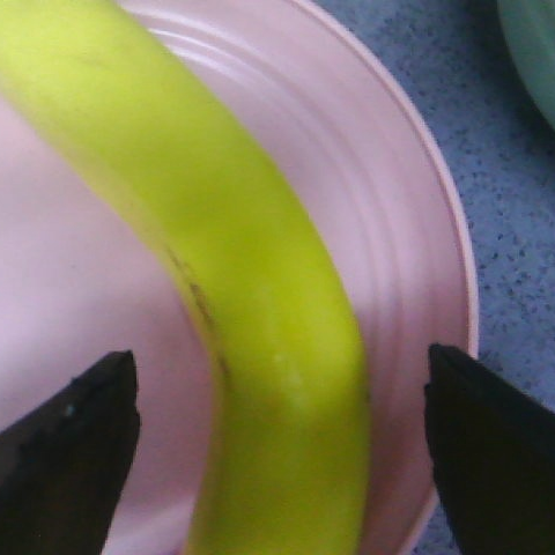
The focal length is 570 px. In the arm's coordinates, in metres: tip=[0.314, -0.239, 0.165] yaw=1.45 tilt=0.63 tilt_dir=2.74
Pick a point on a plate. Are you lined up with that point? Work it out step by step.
Plate: at (32, 282)
Going straight down, the gripper lands at: (278, 416)
Gap right in the picture ≈ -0.058 m
Gap up in the picture ≈ 0.031 m
Picture right, in the arm's axes = (cos(yaw), sin(yaw)) = (cos(1.45), sin(1.45)) = (0.121, 0.993)
Picture up, in the arm's axes = (-sin(yaw), cos(yaw)) = (-0.993, 0.121)
Move = gap right · picture right + gap up · picture up = -0.058 · (0.121, 0.993) + 0.031 · (-0.993, 0.121) = (-0.038, -0.054) m
Target = tip + move = (0.314, -0.239) + (-0.038, -0.054) = (0.276, -0.293) m
Distance to move = √((-0.038)² + (-0.054)²) = 0.066 m
Lined up (within 0.02 m)? 0.066 ≥ 0.02, so no
